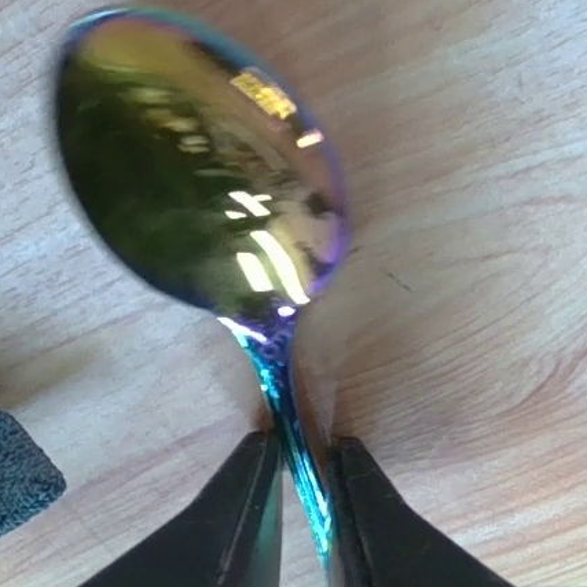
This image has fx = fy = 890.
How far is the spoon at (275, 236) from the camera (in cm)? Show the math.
Real span: about 2.7 cm
Opposite edges: (182, 302), (344, 188)
Apparent span = sqrt((344 - 182)^2 + (302 - 188)^2) = 198 px
Distance = focal length * real span / apparent span = 890 * 2.7 / 198 = 12.1 cm
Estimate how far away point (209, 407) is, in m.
0.147
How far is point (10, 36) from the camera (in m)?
0.114
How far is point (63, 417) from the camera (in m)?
0.150
